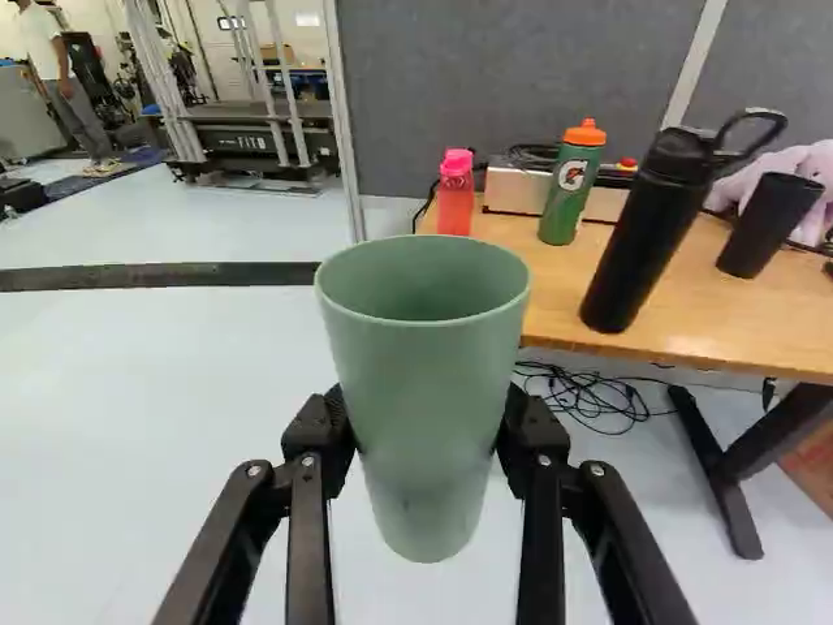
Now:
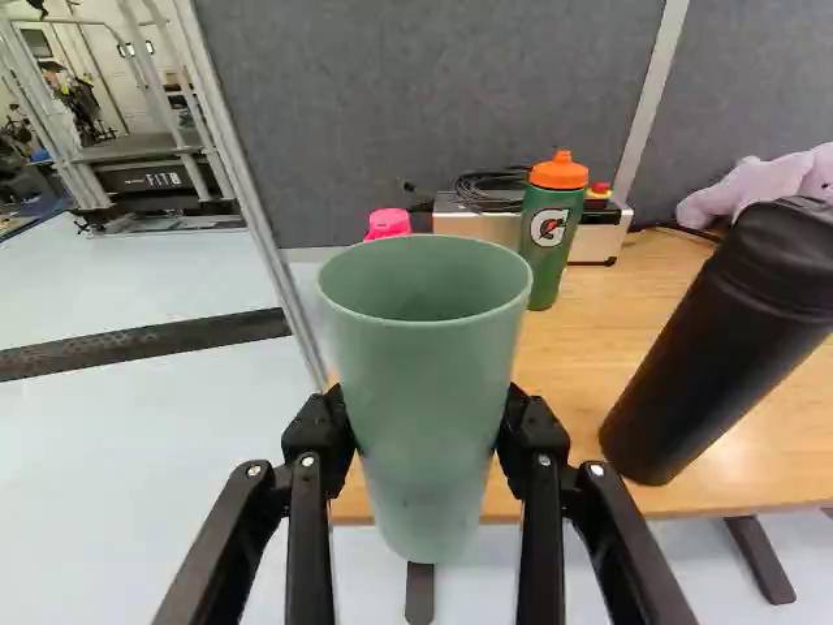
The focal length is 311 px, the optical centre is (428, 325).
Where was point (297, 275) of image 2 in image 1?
[368, 221]
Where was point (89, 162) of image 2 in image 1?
[192, 119]
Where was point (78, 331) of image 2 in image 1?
[174, 258]
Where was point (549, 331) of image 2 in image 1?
[563, 258]
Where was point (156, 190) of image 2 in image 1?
[244, 152]
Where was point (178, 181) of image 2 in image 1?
[264, 146]
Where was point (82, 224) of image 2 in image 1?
[178, 174]
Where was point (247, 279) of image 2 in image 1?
[314, 236]
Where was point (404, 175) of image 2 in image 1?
[468, 141]
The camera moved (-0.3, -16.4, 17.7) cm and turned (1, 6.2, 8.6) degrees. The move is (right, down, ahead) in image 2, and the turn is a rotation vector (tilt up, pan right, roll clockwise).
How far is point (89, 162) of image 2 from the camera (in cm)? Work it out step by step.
Match in image 1: (192, 119)
Lens distortion: too large to triangulate
Estimated depth: about 223.4 cm
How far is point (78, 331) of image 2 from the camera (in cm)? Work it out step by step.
Match in image 1: (174, 258)
Lens distortion: too large to triangulate
Estimated depth: about 160.8 cm
